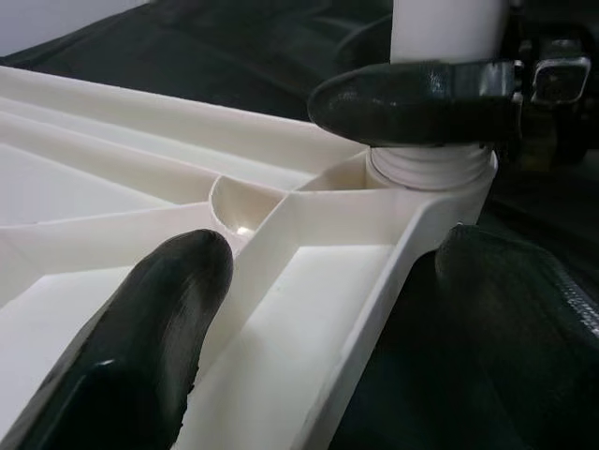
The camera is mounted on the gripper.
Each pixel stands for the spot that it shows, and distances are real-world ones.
point (x=317, y=187) to point (x=493, y=113) straight line	6.8 cm
depth to point (x=535, y=107)	10.4 cm
camera-to-point (x=189, y=172) distance	18.8 cm
camera-nearest of point (x=187, y=217) and point (x=493, y=113)	point (x=493, y=113)
